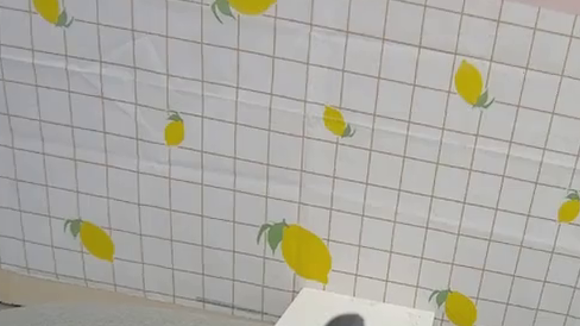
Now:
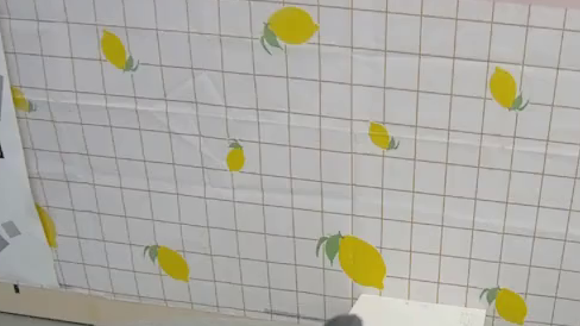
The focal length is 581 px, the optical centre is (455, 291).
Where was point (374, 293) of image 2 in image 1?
[318, 287]
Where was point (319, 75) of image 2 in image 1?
[273, 51]
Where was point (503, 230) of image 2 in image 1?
[458, 231]
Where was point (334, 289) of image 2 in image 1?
[274, 281]
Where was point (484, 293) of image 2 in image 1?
[434, 294]
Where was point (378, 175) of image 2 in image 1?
[330, 163]
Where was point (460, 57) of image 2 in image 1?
[426, 46]
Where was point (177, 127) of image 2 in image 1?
[112, 93]
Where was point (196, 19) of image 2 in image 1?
out of view
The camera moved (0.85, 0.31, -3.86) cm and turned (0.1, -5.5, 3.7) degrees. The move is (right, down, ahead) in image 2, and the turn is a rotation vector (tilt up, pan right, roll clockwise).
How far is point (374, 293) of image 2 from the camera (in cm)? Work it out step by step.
In image 1: (318, 287)
Lens distortion: small
Without the rotation = (318, 287) rotated by (-0.1, 5.5, -3.7) degrees = (376, 295)
Shift in x = 376 - 374 = 2 px, too small to triangulate
Depth by eye ≈ 102.1 cm
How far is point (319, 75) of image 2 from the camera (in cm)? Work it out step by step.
In image 1: (273, 51)
Lens distortion: small
Without the rotation = (273, 51) rotated by (-0.1, 5.5, -3.7) degrees = (318, 69)
Shift in y = 69 - 75 = -6 px, too small to triangulate
Depth by eye ≈ 86.8 cm
